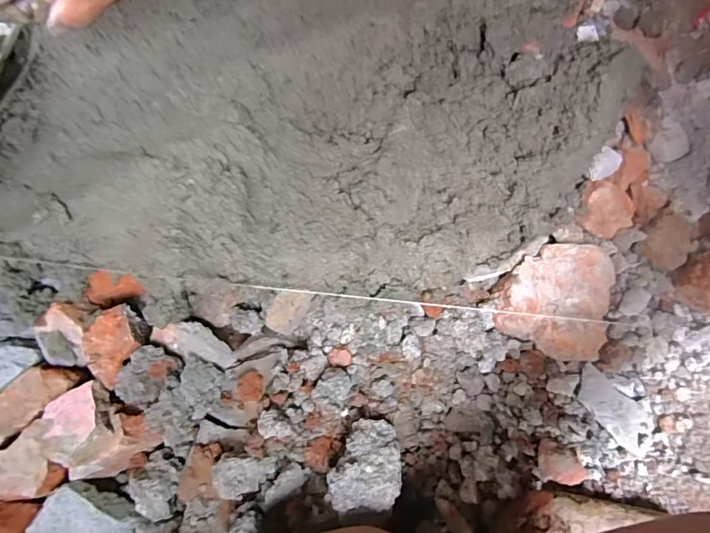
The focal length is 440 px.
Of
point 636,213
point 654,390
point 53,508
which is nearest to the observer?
point 53,508

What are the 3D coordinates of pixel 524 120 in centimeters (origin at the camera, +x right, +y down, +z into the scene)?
(15.0, -12.9, 39.0)

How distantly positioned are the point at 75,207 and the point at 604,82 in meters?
0.440

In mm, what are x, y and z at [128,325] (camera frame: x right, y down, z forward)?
(-180, 47, 351)

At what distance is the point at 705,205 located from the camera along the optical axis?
1.258ft

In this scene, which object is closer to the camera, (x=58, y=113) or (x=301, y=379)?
(x=301, y=379)

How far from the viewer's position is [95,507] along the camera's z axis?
31.4cm

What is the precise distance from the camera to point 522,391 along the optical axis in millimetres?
349

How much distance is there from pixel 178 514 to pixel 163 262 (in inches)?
7.58

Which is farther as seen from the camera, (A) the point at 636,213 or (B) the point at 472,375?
(A) the point at 636,213

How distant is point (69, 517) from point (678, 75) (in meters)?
0.648

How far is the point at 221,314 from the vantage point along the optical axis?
0.359 meters

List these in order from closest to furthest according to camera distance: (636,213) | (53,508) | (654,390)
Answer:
(53,508) → (654,390) → (636,213)

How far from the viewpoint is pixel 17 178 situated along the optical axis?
35.1 cm

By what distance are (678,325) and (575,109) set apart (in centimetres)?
19.9

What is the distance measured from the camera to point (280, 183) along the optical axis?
1.172 feet

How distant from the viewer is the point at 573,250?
357mm

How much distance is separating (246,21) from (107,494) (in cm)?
40.9

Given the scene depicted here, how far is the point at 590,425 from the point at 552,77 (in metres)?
0.291

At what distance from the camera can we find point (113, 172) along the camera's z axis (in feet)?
1.150

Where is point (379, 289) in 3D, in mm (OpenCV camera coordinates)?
(19, 18, 341)

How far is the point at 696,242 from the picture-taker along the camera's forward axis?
0.386m
